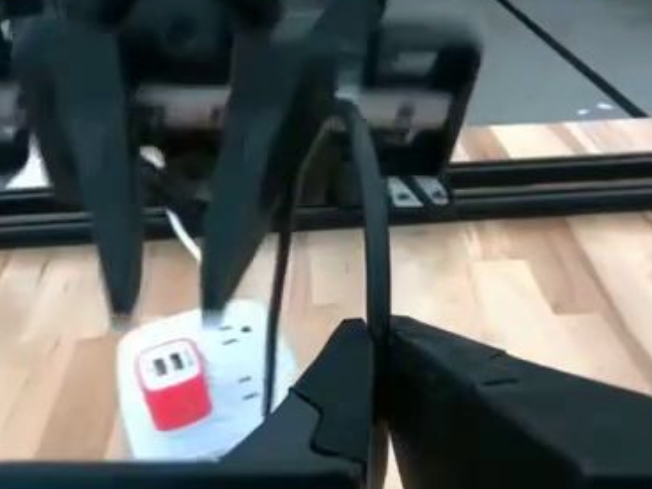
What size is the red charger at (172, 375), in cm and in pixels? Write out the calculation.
Actual size ≈ 4.4 cm
Opposite edges: (163, 345), (187, 424)
Size in pixels = √((187 - 163)² + (424 - 345)²) = 83 px
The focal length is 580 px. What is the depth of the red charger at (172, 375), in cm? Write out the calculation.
Depth = focal length × actual size / size in pixels = 580 × 4.4 / 83 = 30.7 cm
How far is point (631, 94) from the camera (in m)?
2.430
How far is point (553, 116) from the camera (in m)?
2.311
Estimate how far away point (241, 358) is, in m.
0.346
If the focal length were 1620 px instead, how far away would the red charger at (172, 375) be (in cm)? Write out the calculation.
Depth = focal length × actual size / size in pixels = 1620 × 4.4 / 83 = 85.9 cm
